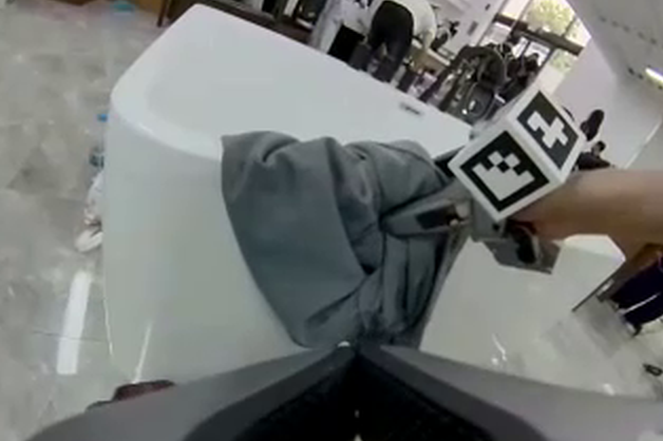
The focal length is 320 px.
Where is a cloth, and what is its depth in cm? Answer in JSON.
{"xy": [307, 207], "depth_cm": 28.6}
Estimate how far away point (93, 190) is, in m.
0.706
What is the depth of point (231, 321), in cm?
40.2
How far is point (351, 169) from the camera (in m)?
0.302
